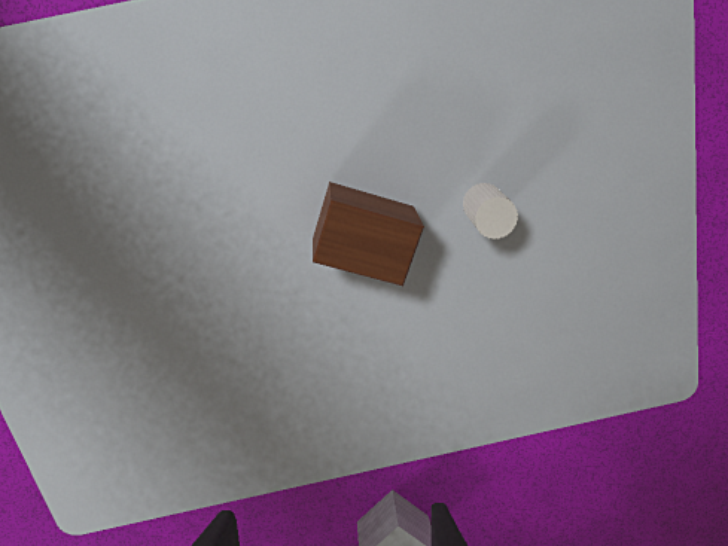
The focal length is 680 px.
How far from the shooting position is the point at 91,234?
1.075ft

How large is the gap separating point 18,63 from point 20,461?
0.685 feet

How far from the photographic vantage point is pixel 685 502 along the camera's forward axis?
0.414 m

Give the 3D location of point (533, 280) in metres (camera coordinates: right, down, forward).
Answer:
(0.089, 0.004, 0.352)

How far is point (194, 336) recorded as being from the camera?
0.350 m

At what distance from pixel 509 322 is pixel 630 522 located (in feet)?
0.555

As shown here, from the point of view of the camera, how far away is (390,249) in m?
0.302

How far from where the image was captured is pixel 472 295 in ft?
1.157

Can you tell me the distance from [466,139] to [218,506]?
0.816 ft

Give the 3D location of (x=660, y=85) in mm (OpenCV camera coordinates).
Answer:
(142, -90, 320)

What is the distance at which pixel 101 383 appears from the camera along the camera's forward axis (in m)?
0.356

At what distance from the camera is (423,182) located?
32.9 centimetres

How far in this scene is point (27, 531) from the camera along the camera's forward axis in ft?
1.270
